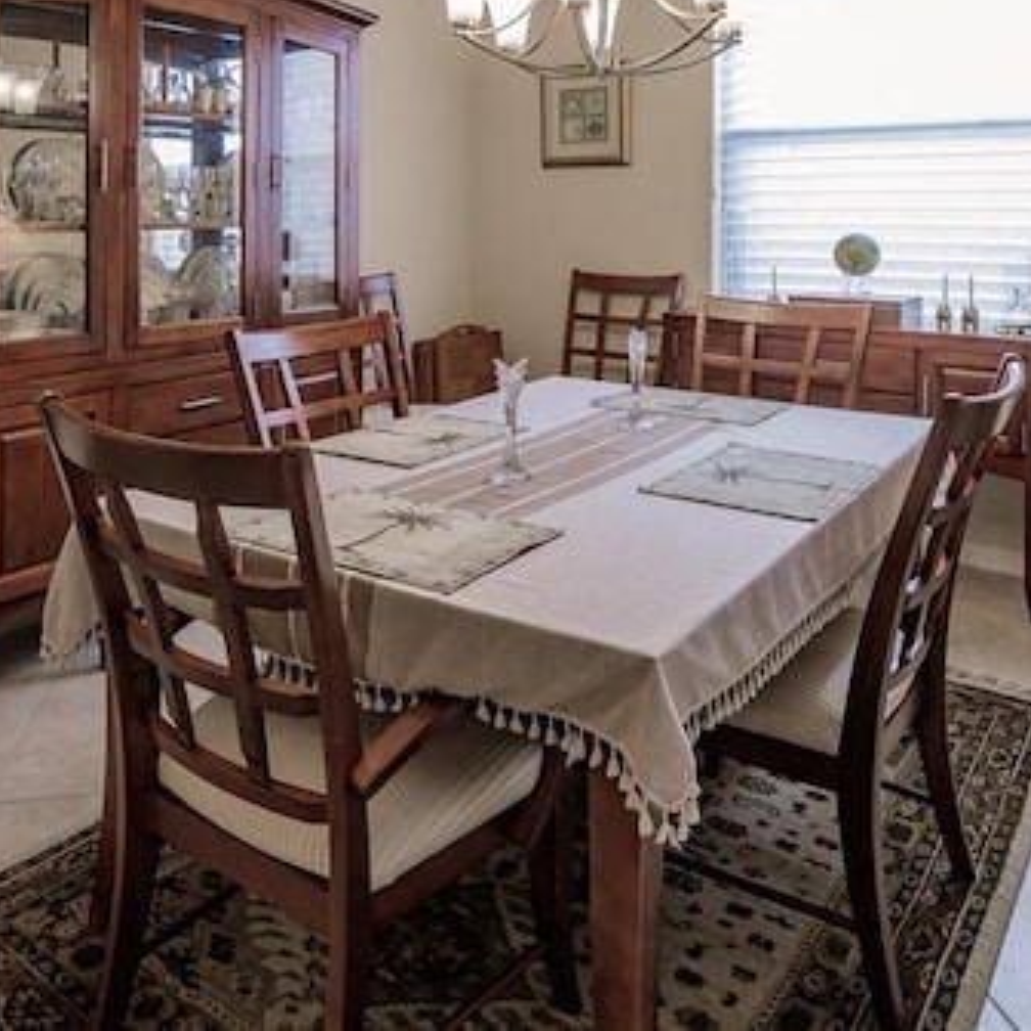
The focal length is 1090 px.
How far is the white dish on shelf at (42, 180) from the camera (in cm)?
279.4
